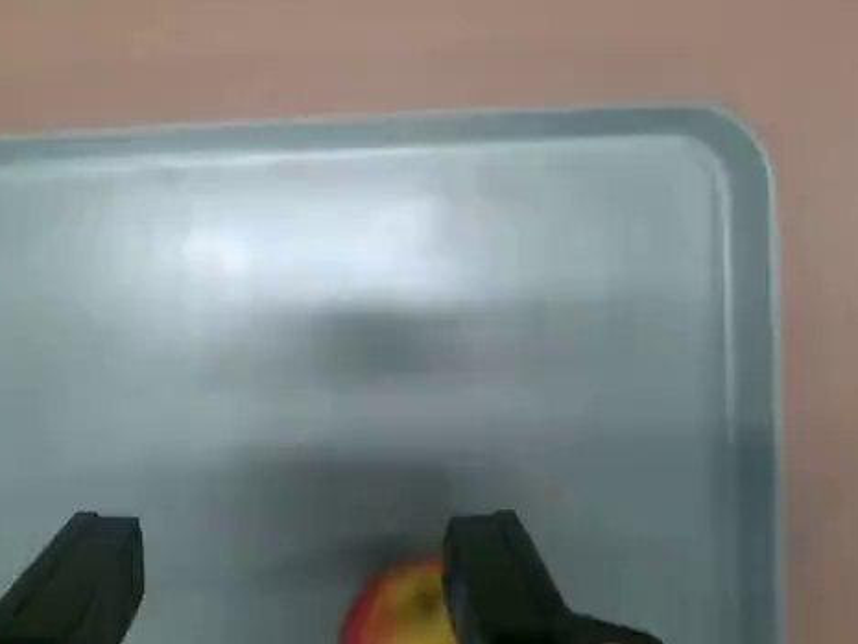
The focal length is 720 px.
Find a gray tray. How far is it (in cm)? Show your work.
Location: (290, 342)
Edge pixels: (312, 121), (338, 625)
Size in the image = √((338 − 312)² + (625 − 121)²) = 505 px
Real size ≈ 20.2 cm
Depth = focal length × real size ÷ size in the image = 720 × 20.2 ÷ 505 = 28.8 cm
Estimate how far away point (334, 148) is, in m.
0.284
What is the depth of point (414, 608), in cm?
24.5
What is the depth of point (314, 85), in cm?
28.3
